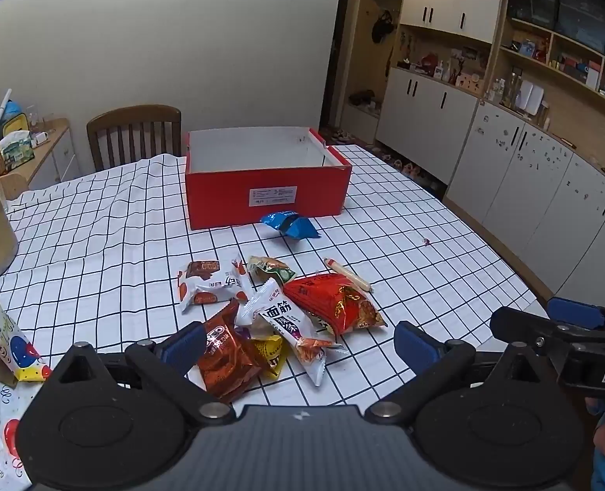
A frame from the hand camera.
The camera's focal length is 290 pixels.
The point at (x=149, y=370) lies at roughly 71 millimetres from the camera.
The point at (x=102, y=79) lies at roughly 839 millimetres from the camera.
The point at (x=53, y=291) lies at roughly 311 millimetres from the camera.
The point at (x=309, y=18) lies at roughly 1073 millimetres from the camera.
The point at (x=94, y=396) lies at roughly 51 millimetres from the camera.
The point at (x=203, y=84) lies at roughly 1089 millimetres from the camera.
